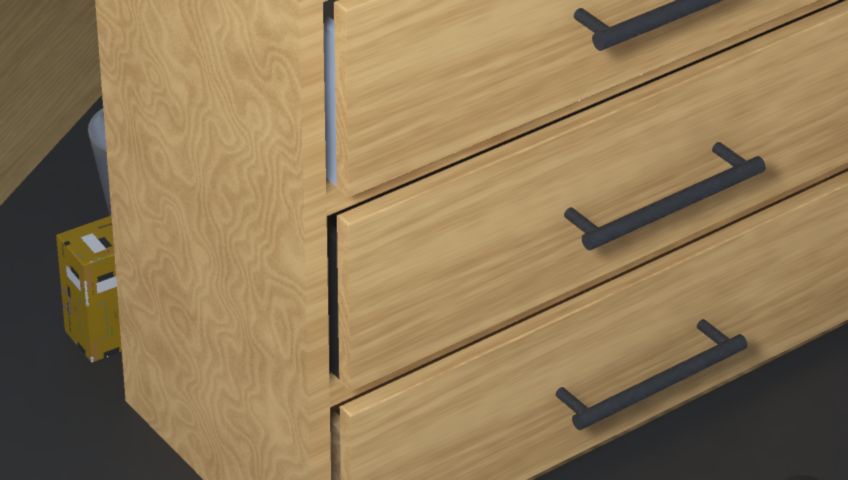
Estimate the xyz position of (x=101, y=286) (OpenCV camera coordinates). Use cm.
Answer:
(-22.2, 3.2, 188.3)

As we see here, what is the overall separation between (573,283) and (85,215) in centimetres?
48.4

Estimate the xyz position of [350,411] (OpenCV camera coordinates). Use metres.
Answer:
(-0.045, 0.104, 1.659)

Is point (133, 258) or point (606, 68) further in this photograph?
point (133, 258)

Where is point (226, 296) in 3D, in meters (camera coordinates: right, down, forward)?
(-0.122, 0.035, 1.686)

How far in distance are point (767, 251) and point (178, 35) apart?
1.494ft

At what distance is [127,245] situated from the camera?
70.25 inches

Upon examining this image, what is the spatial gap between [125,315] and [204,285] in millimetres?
140

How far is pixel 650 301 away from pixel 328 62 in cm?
35.6

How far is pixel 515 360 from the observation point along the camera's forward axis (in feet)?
5.664

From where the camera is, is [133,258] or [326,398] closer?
[326,398]

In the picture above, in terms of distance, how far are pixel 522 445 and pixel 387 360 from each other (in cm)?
16.4

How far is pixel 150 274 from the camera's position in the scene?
5.809ft

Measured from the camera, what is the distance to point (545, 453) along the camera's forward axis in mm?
1796

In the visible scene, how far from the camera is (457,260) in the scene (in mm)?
1643

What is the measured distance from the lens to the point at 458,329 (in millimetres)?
1676

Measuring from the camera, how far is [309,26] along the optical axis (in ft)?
4.877

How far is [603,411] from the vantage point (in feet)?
5.746

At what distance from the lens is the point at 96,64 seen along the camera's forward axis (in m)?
3.683

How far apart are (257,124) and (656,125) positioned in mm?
271
